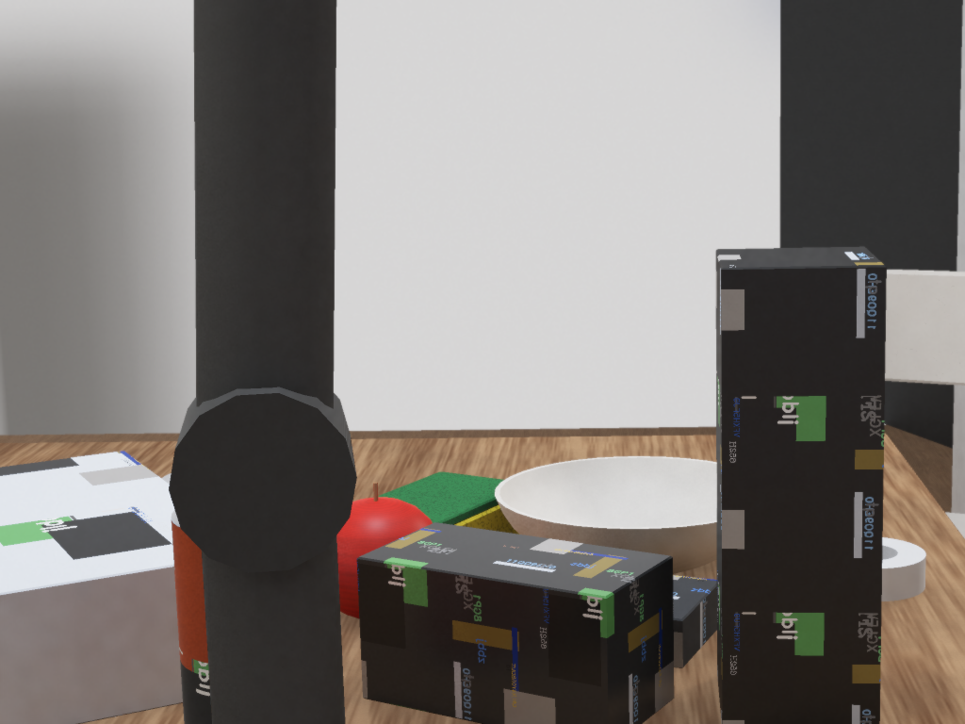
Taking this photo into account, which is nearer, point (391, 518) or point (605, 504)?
point (391, 518)

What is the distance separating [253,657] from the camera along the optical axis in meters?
0.575

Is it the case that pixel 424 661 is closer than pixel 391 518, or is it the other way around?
pixel 424 661

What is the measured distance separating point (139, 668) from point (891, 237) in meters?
4.727

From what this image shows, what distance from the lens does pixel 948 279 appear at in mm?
2577

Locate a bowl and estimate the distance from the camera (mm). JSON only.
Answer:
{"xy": [620, 504], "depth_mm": 1062}

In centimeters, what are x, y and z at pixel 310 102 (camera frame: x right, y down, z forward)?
(-5.7, -8.6, 54.8)

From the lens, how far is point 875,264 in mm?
697

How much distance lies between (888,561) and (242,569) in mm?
476

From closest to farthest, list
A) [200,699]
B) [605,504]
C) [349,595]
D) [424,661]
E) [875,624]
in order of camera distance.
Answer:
[200,699]
[875,624]
[424,661]
[349,595]
[605,504]

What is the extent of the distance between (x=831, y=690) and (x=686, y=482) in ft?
1.113

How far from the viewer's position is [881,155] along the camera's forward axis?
5261mm

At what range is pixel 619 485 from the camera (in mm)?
1070

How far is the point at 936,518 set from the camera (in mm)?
1070

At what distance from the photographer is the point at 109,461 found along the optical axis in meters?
0.993

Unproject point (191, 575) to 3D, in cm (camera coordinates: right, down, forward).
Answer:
(-11.7, 8.6, 66.7)

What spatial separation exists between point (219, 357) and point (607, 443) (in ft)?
2.531

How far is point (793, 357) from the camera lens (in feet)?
2.312
